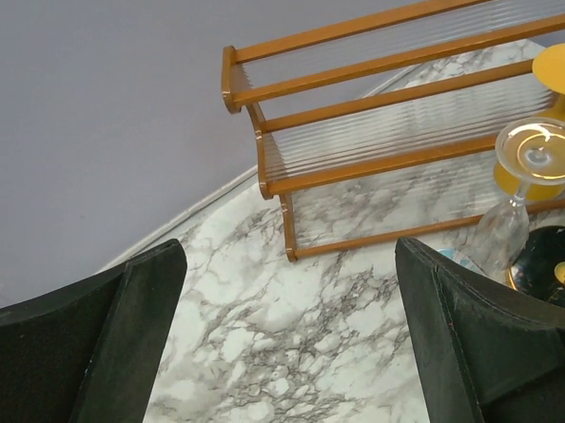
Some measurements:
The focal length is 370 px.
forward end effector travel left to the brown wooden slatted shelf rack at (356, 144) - 34 centimeters
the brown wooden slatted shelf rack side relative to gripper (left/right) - Right
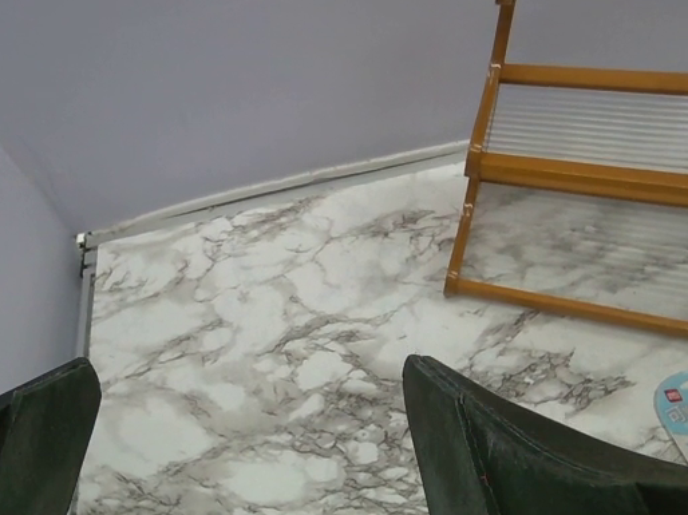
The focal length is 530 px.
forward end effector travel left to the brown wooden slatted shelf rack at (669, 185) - 25 centimeters
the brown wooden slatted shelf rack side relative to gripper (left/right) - Right
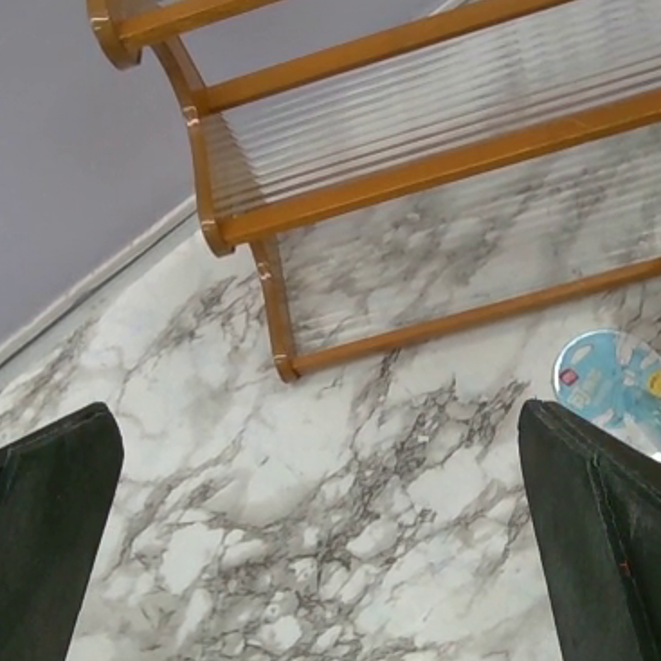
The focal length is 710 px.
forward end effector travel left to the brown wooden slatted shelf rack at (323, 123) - 38 centimeters
